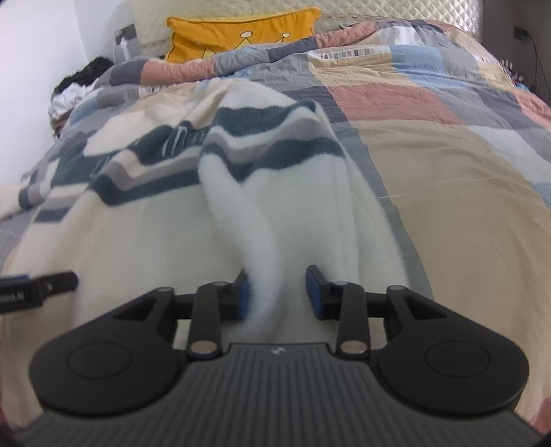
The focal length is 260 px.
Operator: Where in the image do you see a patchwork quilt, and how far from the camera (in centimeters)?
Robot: [447, 144], 30.0 centimeters
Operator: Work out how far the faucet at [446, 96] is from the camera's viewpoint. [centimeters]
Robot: Faucet not found
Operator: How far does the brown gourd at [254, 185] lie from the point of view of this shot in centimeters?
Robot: Not in the image
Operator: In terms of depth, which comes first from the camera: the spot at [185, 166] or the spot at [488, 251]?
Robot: The spot at [488, 251]
